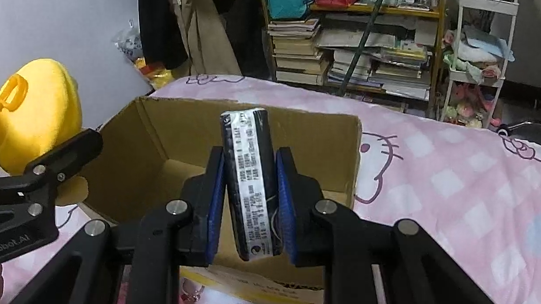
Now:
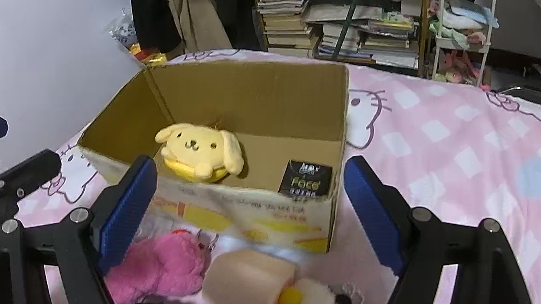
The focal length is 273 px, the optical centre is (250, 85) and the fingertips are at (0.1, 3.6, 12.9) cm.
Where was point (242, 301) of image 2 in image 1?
out of view
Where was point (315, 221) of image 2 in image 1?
[307, 299]
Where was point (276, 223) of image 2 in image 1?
[264, 294]
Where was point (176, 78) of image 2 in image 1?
[171, 114]
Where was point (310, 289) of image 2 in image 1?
out of view
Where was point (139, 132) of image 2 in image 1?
[129, 173]
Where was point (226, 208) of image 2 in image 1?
[211, 275]
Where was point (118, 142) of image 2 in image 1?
[106, 184]
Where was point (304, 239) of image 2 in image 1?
out of view
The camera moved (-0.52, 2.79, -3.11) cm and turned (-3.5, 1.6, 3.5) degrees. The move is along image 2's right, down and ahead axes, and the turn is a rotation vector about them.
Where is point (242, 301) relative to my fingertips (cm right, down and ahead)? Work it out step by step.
Match in image 1: out of view, so can't triangulate
Depth by eye ≈ 14.0 cm
Right of the camera ≈ -0.5 cm
Down from the camera ≈ 14.4 cm
Offset = (right, down, depth) - fingertips = (-0.5, 14.4, 14.0) - (0.1, 3.6, 12.9) = (-0.6, 10.8, 1.1) cm
Between the fingers? no
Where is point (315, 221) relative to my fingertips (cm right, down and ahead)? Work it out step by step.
Match in image 1: (307, 299)
Lens distortion: too large to triangulate
Depth by eye ≈ 16.3 cm
Right of the camera ≈ 4.4 cm
Down from the camera ≈ 9.1 cm
Offset = (right, down, depth) - fingertips = (4.4, 9.1, 16.3) - (0.1, 3.6, 12.9) = (4.3, 5.5, 3.4) cm
Between the fingers? no
